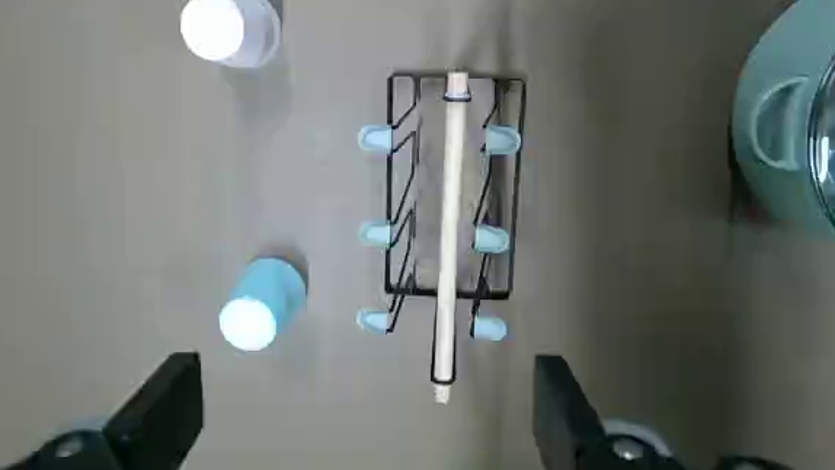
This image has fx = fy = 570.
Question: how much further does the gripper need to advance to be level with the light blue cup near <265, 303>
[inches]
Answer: Approx. 14.2 in.

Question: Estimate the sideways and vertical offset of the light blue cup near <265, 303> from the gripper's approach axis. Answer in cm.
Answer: To line the gripper up with the light blue cup near <265, 303> in its own frame, it should move 12.5 cm left and 11.2 cm down.

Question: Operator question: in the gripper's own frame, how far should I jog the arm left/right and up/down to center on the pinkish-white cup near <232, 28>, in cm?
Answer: The gripper should go 14.3 cm left and 13.8 cm up.

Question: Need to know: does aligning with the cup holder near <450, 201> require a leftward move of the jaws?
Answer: no

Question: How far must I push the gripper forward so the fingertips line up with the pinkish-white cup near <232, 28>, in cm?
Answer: 34.7 cm more.

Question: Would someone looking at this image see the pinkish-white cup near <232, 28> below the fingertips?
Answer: No.

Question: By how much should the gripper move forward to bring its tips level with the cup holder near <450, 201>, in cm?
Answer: I'd say 24.6 cm.

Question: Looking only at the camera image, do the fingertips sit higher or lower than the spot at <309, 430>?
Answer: In the camera image, the fingertips appear higher than the spot at <309, 430>.

